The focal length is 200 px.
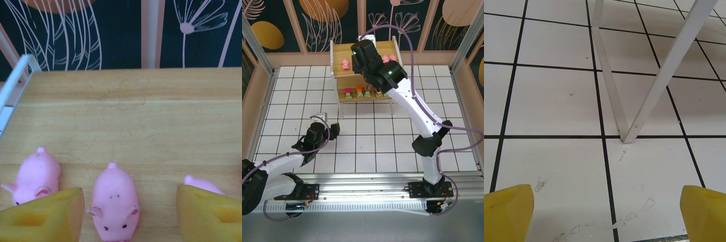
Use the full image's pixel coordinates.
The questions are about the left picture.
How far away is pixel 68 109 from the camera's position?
20.9cm

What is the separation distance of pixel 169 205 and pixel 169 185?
0.58 inches

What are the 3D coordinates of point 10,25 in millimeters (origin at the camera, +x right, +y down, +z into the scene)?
(-243, -210, 440)

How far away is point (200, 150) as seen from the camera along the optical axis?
169 millimetres

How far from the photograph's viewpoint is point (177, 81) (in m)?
0.22

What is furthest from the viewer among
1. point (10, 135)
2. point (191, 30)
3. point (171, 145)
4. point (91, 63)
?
point (91, 63)

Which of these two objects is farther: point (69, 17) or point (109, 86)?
point (69, 17)

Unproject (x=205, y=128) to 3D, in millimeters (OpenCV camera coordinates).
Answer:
(78, 7, 181)

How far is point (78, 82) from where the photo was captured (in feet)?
0.77

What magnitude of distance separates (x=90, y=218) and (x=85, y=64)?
16.36 inches

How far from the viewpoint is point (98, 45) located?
0.45 metres

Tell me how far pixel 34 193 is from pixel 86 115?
0.09 metres

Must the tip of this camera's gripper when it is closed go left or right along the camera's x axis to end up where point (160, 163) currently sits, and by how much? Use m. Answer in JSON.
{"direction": "right", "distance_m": 0.029}

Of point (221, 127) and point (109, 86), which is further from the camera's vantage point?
point (109, 86)

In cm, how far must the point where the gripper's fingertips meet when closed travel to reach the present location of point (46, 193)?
7.2

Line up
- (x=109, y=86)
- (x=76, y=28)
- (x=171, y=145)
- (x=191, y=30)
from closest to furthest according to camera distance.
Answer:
(x=171, y=145) < (x=109, y=86) < (x=191, y=30) < (x=76, y=28)

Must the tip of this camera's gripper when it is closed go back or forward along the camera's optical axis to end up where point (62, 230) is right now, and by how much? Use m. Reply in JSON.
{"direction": "back", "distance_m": 0.027}

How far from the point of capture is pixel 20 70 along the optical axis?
8.53 inches

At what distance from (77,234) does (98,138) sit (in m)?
0.11

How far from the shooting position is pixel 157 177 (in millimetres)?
158

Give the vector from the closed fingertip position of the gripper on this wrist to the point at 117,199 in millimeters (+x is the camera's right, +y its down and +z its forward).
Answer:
(-6, 15, 34)

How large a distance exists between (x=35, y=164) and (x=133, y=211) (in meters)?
0.08

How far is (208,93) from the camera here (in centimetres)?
20.7

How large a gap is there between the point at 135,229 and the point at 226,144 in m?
0.10

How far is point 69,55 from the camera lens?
0.48m

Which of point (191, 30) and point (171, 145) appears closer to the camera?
point (171, 145)

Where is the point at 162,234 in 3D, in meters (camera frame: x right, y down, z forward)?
(0.028, 0.077, 0.133)
